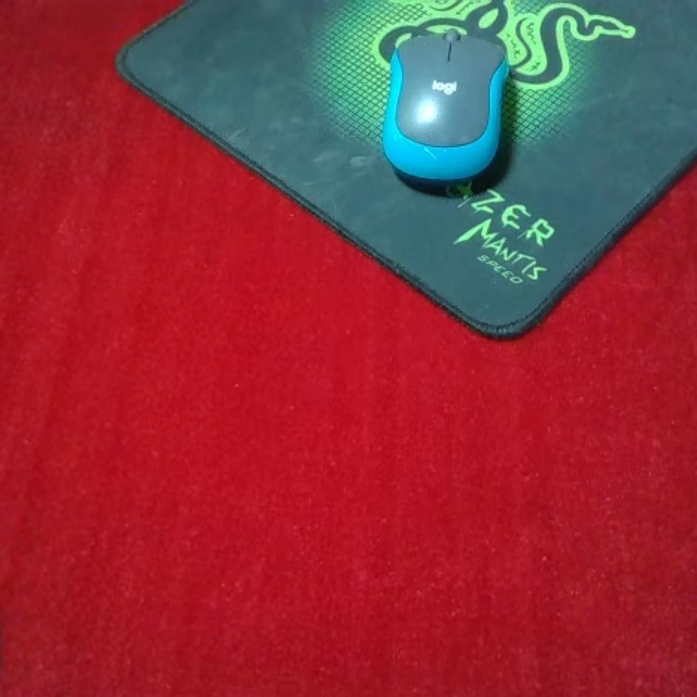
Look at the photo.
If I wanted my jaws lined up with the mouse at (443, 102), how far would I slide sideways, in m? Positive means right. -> 0.050
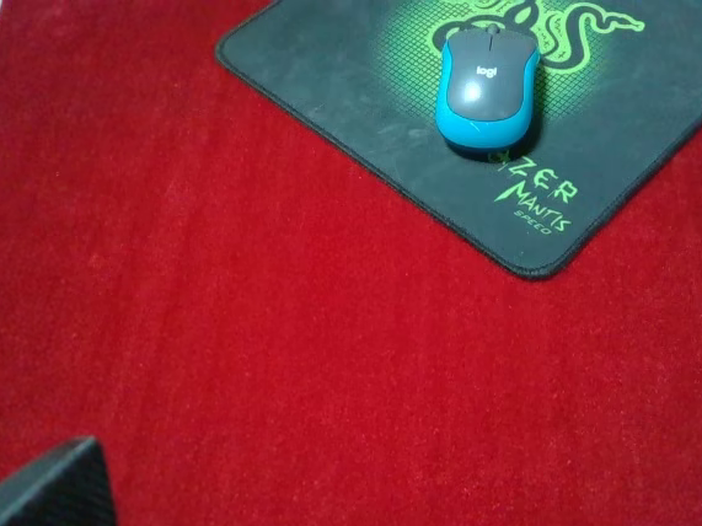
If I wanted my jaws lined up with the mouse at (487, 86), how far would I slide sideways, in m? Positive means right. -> 0.051
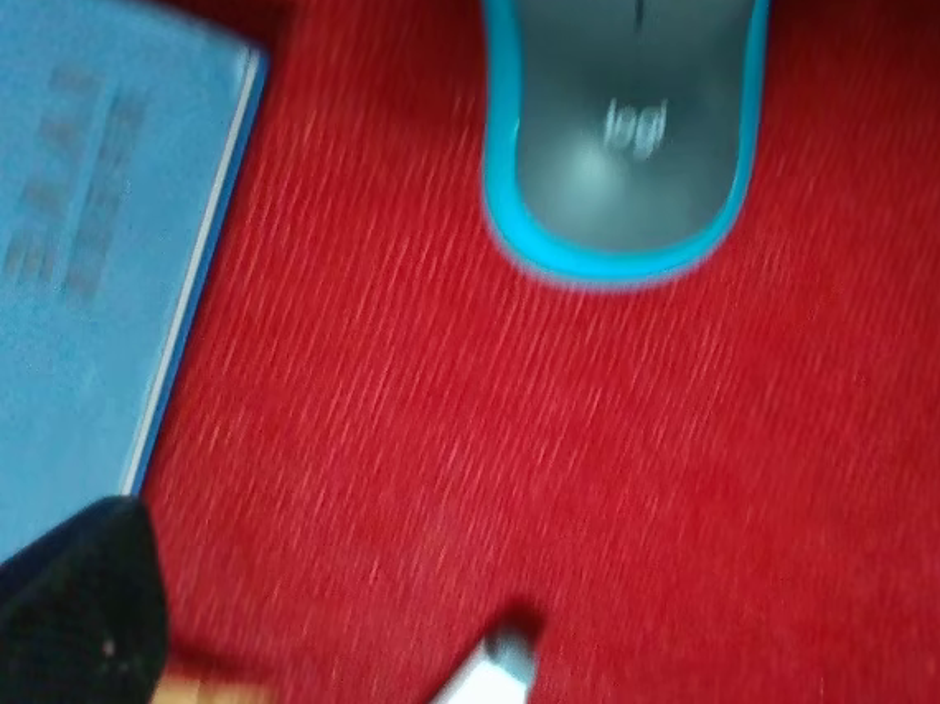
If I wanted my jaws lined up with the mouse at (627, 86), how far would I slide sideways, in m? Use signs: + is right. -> 0.013
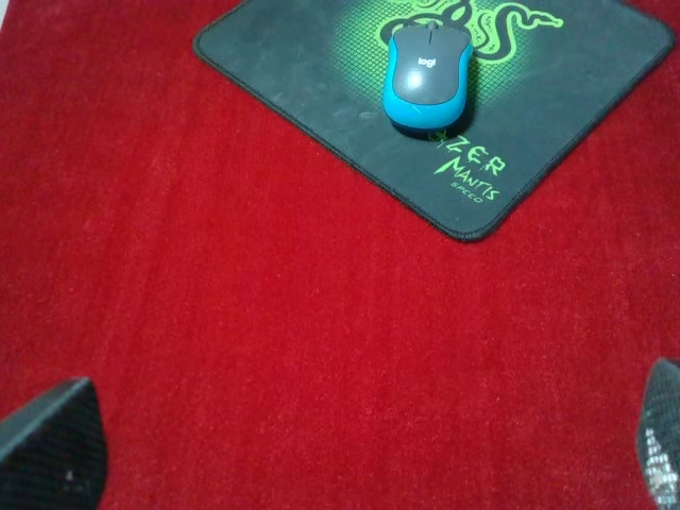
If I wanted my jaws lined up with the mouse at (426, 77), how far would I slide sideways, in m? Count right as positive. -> 0.050
